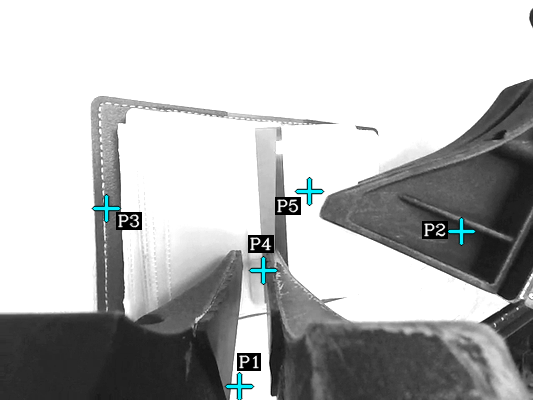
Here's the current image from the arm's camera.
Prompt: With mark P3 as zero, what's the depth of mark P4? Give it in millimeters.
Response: 31

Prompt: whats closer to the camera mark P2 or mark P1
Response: mark P2

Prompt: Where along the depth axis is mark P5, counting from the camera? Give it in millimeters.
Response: 161

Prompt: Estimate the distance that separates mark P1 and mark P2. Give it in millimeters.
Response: 136

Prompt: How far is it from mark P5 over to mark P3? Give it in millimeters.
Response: 91

